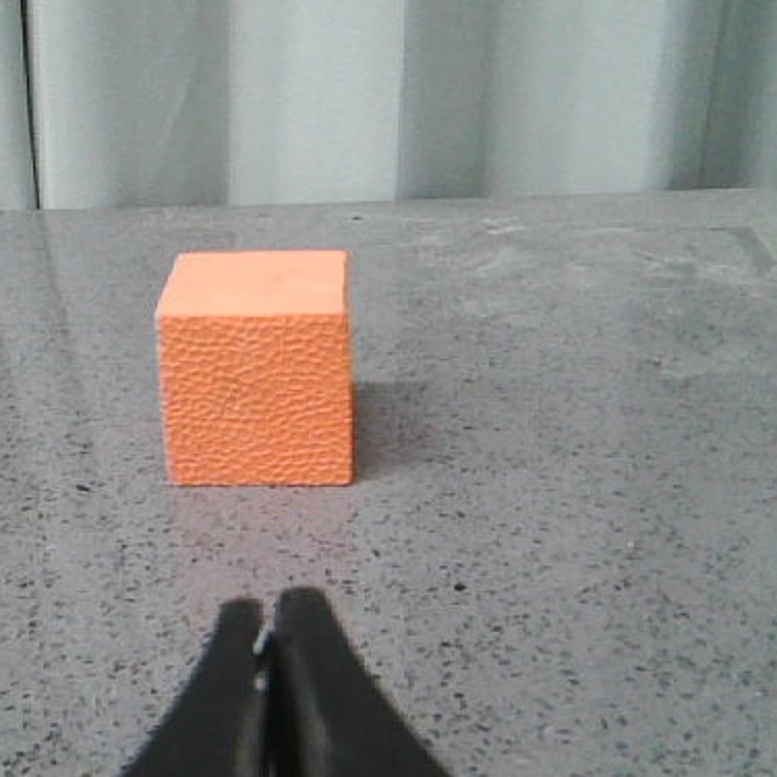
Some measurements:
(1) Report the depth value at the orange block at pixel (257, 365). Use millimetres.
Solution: The orange block at pixel (257, 365) appears at a camera distance of 310 millimetres.
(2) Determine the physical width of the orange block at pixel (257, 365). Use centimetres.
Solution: The estimated width of the orange block at pixel (257, 365) is 5.9 centimetres.
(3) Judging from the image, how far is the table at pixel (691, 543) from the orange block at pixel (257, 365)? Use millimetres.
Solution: The distance of the table at pixel (691, 543) from the orange block at pixel (257, 365) is about 136 millimetres.
